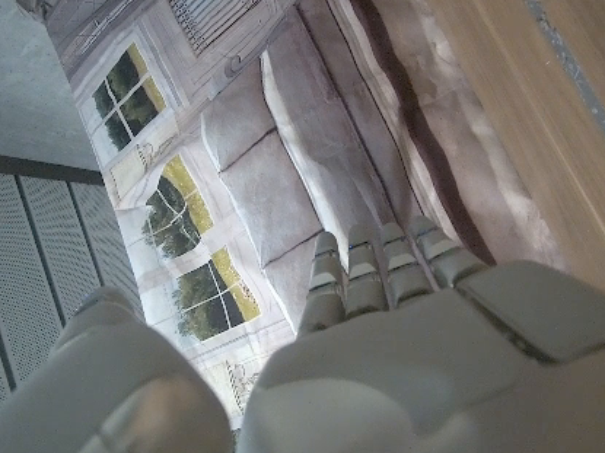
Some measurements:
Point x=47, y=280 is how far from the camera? approximately 54.8 inches
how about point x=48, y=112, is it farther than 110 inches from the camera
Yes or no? no
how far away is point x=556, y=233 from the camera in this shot approximately 17.1 inches
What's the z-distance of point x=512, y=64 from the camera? approximately 13.4 inches
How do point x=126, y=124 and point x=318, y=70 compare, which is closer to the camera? point x=318, y=70
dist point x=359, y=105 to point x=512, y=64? approximately 9.8 inches
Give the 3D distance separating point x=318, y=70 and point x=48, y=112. approximately 52.1 inches
